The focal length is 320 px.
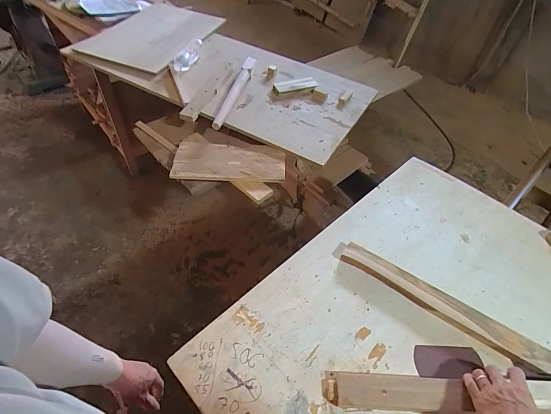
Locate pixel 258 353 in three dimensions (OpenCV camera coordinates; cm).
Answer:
(-3.0, 26.0, 56.9)

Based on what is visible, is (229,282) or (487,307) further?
(229,282)

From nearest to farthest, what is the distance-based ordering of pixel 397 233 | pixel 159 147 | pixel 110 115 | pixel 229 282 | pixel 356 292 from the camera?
pixel 356 292 → pixel 397 233 → pixel 159 147 → pixel 229 282 → pixel 110 115

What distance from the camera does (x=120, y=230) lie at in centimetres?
187.9

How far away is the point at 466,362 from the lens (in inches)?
22.51

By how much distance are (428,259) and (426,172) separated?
291mm

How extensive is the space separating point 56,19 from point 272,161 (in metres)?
1.742

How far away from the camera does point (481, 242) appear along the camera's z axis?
2.470ft

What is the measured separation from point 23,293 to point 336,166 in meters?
1.236

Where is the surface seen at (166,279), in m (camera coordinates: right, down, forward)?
(-0.565, 0.373, 1.668)

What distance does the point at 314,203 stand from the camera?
143.3 cm

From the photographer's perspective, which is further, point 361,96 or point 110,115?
point 110,115

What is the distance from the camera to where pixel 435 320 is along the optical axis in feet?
2.019

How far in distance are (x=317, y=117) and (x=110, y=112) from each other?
1406mm

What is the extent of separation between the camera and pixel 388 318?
0.617 meters

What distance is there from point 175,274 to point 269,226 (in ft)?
1.985

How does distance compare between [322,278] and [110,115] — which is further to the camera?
[110,115]

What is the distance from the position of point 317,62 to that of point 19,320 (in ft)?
5.435

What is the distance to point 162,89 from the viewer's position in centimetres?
125.3

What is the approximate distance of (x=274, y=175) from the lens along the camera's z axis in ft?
3.268

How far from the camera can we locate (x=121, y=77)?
1.307m

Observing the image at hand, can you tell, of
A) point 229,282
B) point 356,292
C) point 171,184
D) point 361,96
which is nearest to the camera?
point 356,292

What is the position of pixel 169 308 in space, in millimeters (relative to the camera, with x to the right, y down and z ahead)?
(-535, 512, 1618)
